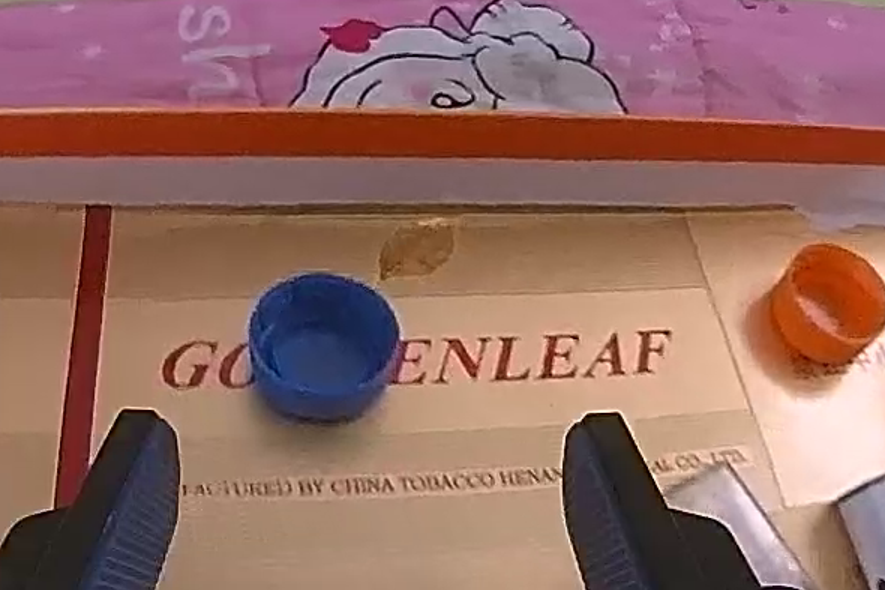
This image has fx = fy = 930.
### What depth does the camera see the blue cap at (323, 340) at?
19.5 centimetres.

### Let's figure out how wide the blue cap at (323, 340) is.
3.1 centimetres.

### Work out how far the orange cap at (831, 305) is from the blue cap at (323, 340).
13.2 centimetres.

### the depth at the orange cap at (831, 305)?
21.9 centimetres.

